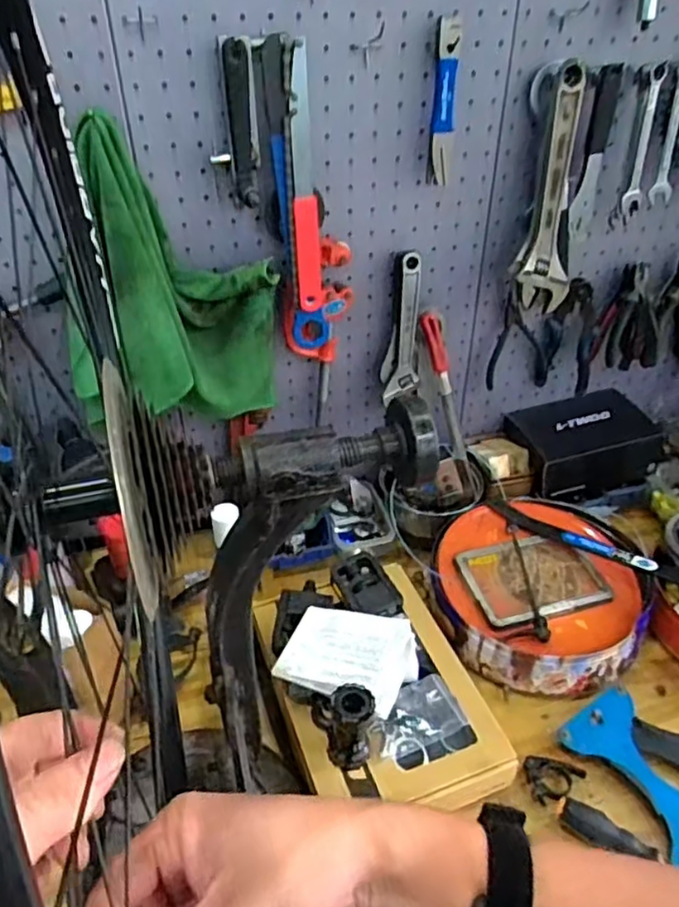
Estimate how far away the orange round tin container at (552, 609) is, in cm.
92.2
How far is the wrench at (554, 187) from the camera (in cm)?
82.4
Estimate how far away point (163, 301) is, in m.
0.728
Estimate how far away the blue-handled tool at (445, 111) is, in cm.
76.6
